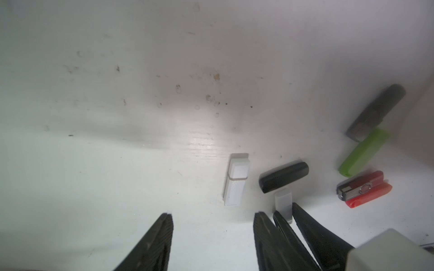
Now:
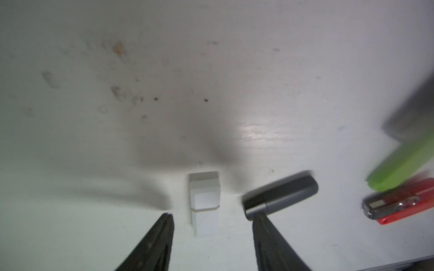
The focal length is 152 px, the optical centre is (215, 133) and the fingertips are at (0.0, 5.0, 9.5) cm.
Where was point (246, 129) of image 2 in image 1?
[268, 126]
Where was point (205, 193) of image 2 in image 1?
[241, 166]
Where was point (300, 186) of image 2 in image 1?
[298, 168]
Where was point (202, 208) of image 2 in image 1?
[237, 178]
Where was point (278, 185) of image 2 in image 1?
[284, 167]
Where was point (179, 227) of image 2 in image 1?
[214, 197]
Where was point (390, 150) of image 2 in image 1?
[351, 148]
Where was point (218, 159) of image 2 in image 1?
[250, 144]
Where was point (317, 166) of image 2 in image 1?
[307, 156]
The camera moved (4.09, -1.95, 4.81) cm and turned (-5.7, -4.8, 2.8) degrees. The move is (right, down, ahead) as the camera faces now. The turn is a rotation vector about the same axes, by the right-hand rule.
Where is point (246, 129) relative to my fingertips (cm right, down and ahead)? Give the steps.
Match in image 1: (268, 126)
Lens distortion: small
Without the rotation = (268, 126) rotated by (5.7, 4.8, -2.8) degrees = (283, 107)
Disparity in x = 283 − 246 = 37 px
Pixels from centre = 283 − 215 = 68 px
Depth = (focal length × move right − pixels from centre × move ahead) / disparity = (152 × 4.09 − 68 × 4.81) / 37 = (621.68 − 327.08) / 37 = 294.6 / 37 = 8.0 cm
Right of the camera = (x − centre x) × depth / focal length = (246 − 215) × 8.0 / 152 = 1.6 cm
Down from the camera = (y − centre y) × depth / focal length = (129 − 133) × 8.0 / 152 = -0.2 cm
Offset = (right, down, depth) − fingertips = (1.6, -0.2, 8.0) − (0.0, 5.0, 9.5) = (1.6, -5.2, -1.5) cm
If I closed now, would that point be between the fingertips? no
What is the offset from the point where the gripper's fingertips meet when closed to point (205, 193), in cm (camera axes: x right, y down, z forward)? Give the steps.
Match in image 1: (241, 166)
Lens distortion: small
Without the rotation = (241, 166) rotated by (5.7, 4.8, -2.8) degrees = (255, 149)
Disparity in x = 255 − 205 = 50 px
Pixels from centre = 255 − 215 = 40 px
Depth = (focal length × move right − pixels from centre × move ahead) / disparity = (152 × 4.09 − 40 × 4.81) / 50 = (621.68 − 192.4) / 50 = 429.28 / 50 = 8.6 cm
Right of the camera ≈ -0.6 cm
Down from the camera ≈ 3.2 cm
Offset = (right, down, depth) − fingertips = (-0.6, 3.2, 8.6) − (0.0, 5.0, 9.5) = (-0.6, -1.8, -0.9) cm
If I closed now, would that point be between the fingertips? no
